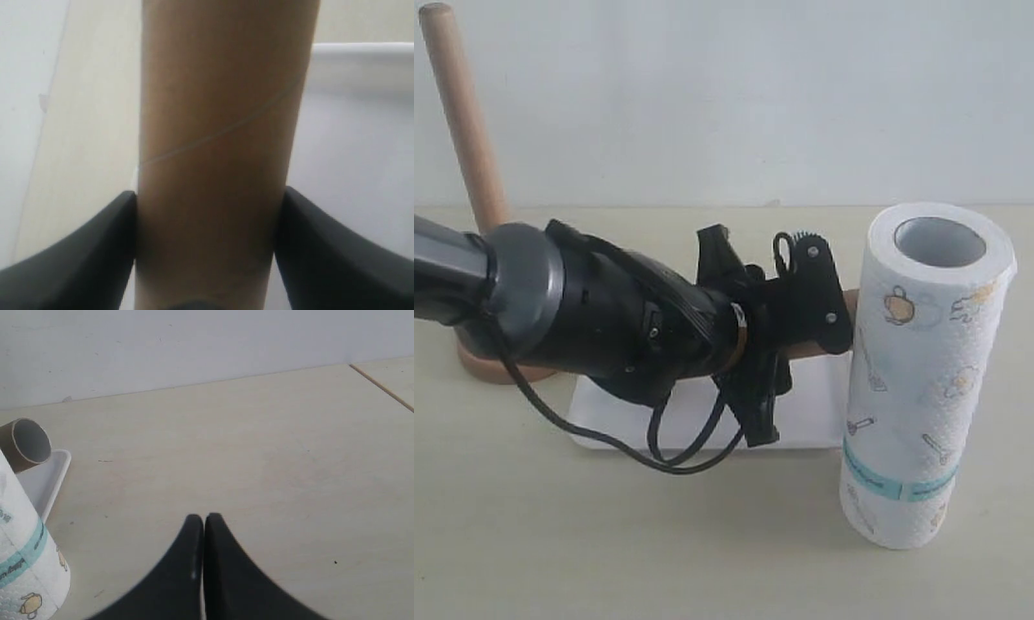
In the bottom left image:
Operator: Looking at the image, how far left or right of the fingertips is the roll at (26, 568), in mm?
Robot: left by 141 mm
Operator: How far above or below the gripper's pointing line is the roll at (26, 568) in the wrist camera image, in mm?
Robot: down by 104 mm
